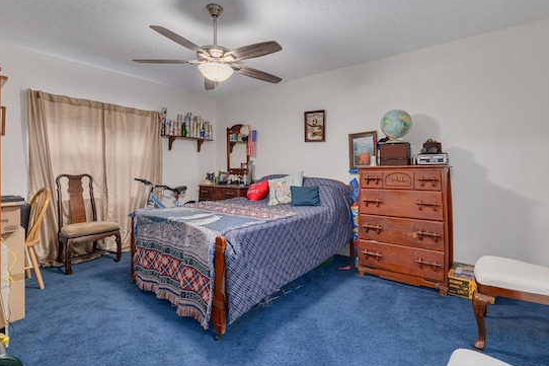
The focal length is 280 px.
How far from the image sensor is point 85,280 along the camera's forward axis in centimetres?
302

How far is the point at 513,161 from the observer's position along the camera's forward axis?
2.57 m

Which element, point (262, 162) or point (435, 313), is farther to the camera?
point (262, 162)

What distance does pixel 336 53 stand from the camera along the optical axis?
10.5 ft

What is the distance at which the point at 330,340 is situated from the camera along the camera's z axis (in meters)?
1.91

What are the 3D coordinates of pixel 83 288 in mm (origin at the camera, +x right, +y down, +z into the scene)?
(-1824, 1004, 2817)

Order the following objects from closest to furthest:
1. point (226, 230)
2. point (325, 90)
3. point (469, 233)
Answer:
point (226, 230)
point (469, 233)
point (325, 90)

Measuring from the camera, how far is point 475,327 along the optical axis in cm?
199

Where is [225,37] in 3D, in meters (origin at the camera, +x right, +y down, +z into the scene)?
(-0.50, -1.50, 2.82)

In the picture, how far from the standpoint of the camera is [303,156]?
4153 millimetres

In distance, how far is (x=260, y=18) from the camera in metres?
2.47

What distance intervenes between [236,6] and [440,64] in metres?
2.25

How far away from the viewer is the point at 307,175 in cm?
411

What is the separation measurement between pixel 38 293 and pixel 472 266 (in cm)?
418

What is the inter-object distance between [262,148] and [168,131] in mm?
1532

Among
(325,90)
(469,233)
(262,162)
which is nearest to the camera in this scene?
(469,233)

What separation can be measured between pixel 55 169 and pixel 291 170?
304 cm

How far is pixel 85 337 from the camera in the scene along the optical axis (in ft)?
6.65

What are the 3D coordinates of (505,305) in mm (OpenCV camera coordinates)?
(1967, 1037, 2306)

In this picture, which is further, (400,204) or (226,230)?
(400,204)

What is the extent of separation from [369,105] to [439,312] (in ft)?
7.85

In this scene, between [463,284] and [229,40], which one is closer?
[463,284]

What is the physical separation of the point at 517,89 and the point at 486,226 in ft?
4.49
